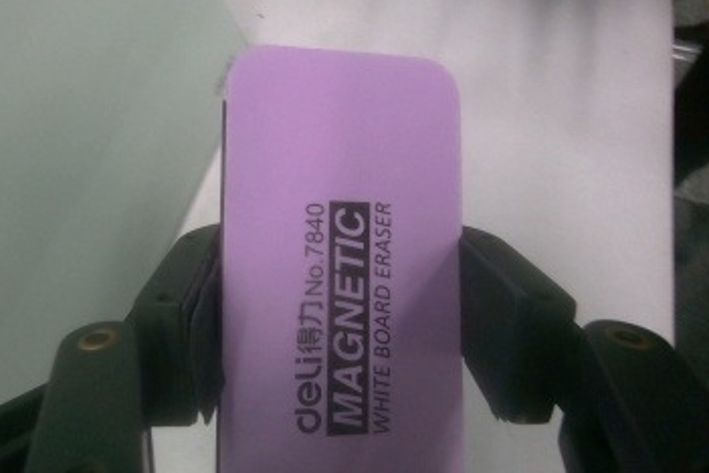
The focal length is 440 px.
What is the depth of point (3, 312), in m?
0.123
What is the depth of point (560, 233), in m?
0.182
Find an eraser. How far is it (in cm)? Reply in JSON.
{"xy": [342, 221], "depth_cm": 7.9}
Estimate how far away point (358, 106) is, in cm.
8.2
